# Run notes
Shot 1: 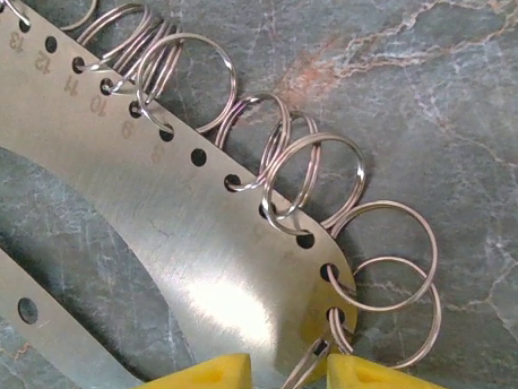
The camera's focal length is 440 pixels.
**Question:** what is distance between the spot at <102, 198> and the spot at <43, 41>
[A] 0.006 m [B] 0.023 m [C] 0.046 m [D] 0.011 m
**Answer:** C

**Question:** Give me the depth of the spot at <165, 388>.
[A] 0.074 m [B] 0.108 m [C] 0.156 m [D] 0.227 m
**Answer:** A

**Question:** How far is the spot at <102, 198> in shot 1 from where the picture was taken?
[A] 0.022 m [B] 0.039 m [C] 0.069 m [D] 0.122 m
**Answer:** D

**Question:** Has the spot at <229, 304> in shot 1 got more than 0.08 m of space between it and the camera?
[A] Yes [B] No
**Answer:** A

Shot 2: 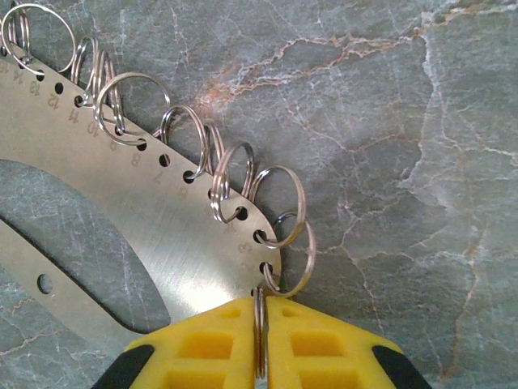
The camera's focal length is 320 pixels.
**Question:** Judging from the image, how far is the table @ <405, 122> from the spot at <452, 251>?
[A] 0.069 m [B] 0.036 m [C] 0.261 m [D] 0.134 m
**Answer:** B

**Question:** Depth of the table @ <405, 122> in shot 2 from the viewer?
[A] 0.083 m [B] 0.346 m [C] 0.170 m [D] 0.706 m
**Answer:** A

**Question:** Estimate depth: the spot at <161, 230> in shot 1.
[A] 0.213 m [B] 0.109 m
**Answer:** B

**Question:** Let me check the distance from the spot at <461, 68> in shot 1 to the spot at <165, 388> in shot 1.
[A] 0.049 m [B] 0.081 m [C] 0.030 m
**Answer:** B

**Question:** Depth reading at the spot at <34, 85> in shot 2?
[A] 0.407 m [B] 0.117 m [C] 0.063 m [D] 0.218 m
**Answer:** B

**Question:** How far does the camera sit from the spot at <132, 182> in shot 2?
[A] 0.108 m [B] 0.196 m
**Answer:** A

